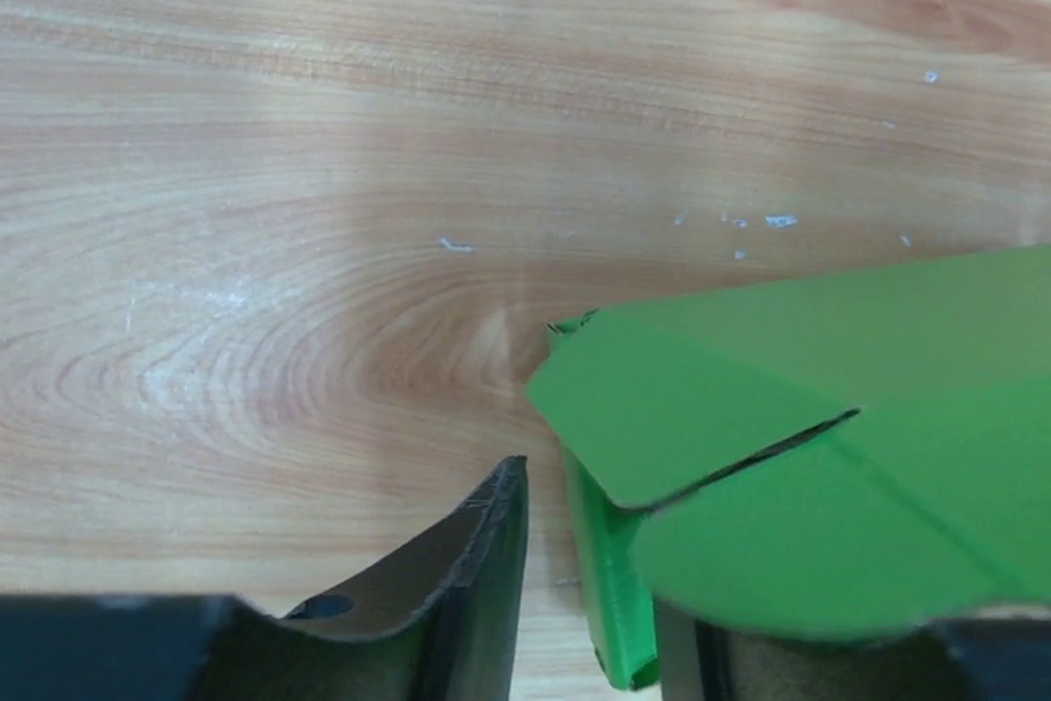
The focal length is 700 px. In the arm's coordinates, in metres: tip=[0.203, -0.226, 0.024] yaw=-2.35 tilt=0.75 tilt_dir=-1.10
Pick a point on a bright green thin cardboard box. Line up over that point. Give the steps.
Bright green thin cardboard box: at (984, 409)
Going straight down, the gripper lands at: (572, 459)
Gap right in the image: about 0.030 m
Gap up in the image: about 0.028 m
Image right, in the arm's axes = (cos(yaw), sin(yaw)) = (cos(-2.35), sin(-2.35)) = (-0.703, -0.711)
Image up, in the arm's axes = (-sin(yaw), cos(yaw)) = (0.711, -0.703)
Move = gap right * image right + gap up * image up = 0.030 * (-0.703, -0.711) + 0.028 * (0.711, -0.703) = (-0.001, -0.041) m
Goal = tip + move = (0.203, -0.226) + (-0.001, -0.041) = (0.202, -0.267) m
Length of the move = sqrt((-0.001)^2 + (-0.041)^2) = 0.041 m
Lined up before moving (within 0.02 m)? 0.041 >= 0.02, so no
